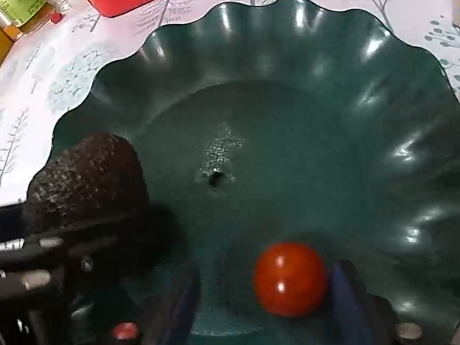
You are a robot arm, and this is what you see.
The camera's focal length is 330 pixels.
teleop here, will the small red tomato near x=289, y=279 fit between the pads at 1.6 cm open?
A) No
B) Yes
A
Which is at a greater distance from the camera, the green plate near x=424, y=94 or the small red tomato near x=289, y=279?
A) the green plate
B) the small red tomato
A
depth of the avocado near x=89, y=179
A) 13 cm
B) 8 cm
A
